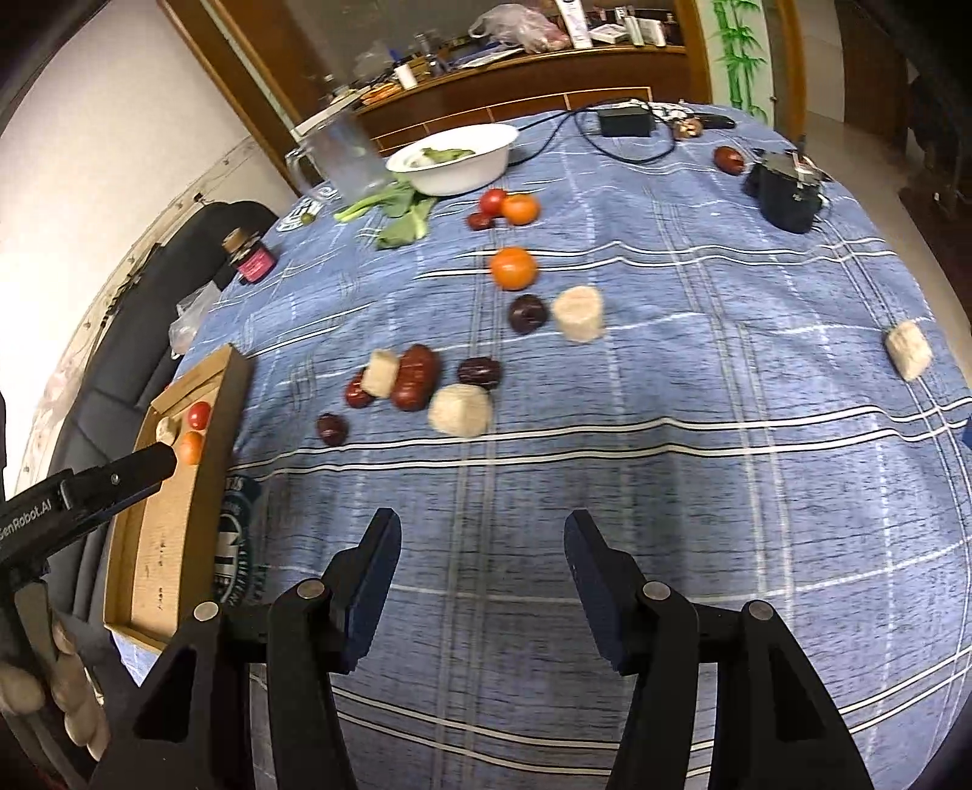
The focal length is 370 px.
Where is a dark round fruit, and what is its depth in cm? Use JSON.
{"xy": [528, 313], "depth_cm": 22.6}
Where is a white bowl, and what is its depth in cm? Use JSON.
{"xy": [423, 179], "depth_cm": 33.5}
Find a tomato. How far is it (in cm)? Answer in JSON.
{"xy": [511, 267], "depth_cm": 24.5}
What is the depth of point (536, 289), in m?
0.253
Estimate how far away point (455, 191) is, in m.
0.354
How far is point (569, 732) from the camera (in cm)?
11.9
